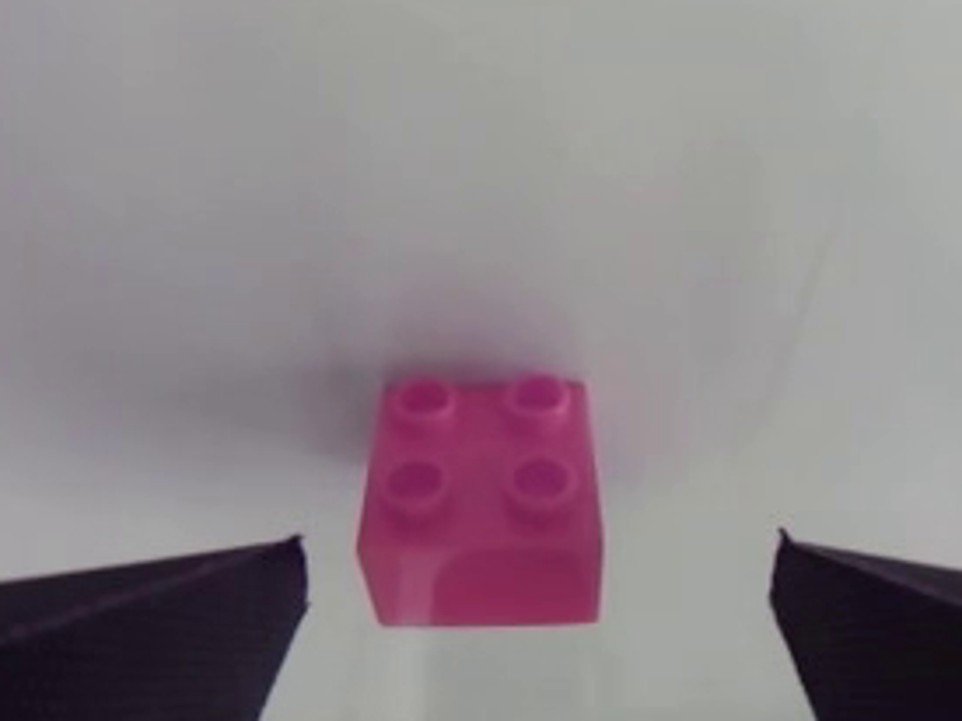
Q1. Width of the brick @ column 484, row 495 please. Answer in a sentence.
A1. Measured across, the brick @ column 484, row 495 comes to 3.0 cm.

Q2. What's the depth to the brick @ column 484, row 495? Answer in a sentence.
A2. The distance between the lens and the brick @ column 484, row 495 is 10.3 cm.

